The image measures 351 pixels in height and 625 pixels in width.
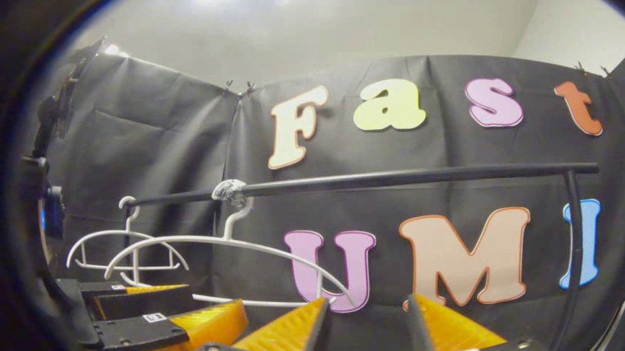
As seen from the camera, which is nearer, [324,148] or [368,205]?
[368,205]

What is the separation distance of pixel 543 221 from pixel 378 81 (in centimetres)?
81.5

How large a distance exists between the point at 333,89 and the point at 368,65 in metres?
0.216

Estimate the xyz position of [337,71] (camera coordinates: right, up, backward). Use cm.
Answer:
(8.7, 55.6, -98.3)

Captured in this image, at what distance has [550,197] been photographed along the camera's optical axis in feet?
1.199

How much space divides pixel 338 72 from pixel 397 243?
0.877m

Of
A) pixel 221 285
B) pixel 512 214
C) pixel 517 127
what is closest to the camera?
pixel 512 214

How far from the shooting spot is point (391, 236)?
0.562 m

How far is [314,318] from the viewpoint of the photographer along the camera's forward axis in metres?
0.107

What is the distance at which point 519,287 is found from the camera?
1.073ft

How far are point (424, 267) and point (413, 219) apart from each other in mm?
144

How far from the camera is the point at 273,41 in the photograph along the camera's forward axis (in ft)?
3.520

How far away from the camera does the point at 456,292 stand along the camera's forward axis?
41.1 centimetres

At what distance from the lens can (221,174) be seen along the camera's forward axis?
0.975m

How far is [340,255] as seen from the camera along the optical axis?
625mm

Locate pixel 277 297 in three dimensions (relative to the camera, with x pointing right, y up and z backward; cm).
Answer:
(-14.0, -44.9, -66.7)

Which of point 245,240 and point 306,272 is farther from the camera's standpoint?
point 245,240

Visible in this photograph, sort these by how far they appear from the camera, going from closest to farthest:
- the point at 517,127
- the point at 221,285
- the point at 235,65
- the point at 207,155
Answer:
the point at 517,127
the point at 221,285
the point at 207,155
the point at 235,65

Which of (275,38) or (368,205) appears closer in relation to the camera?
(368,205)

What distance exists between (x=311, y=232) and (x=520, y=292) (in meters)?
0.646

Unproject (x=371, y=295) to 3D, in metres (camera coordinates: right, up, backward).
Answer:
(0.147, -0.371, -0.535)

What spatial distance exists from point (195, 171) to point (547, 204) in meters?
1.205

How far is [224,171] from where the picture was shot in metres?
0.989
